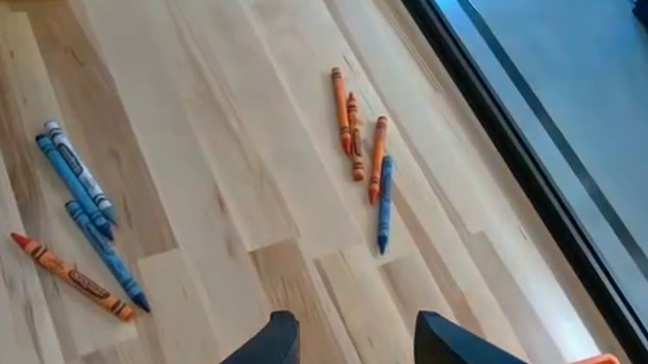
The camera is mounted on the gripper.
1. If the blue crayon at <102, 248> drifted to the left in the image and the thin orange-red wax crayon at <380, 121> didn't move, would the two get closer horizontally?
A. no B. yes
A.
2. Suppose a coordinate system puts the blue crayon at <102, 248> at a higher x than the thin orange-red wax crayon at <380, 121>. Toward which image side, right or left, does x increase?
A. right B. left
B.
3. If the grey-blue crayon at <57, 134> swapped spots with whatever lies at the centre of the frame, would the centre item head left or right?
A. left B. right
A.
